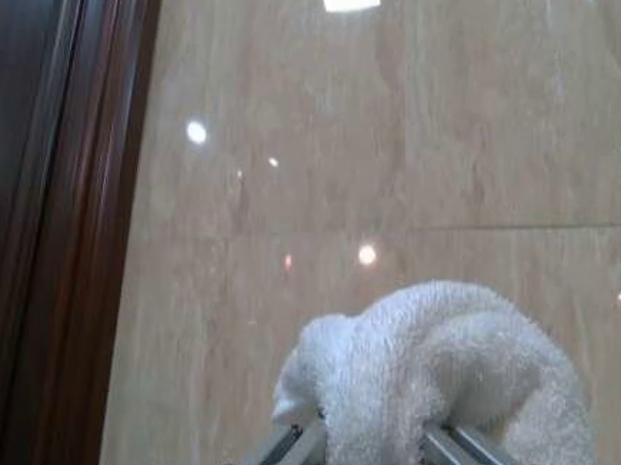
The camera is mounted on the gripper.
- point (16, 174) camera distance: 56 centimeters
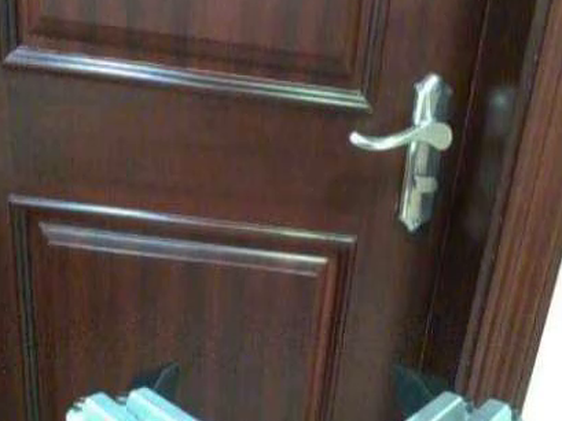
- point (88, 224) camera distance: 54 centimeters
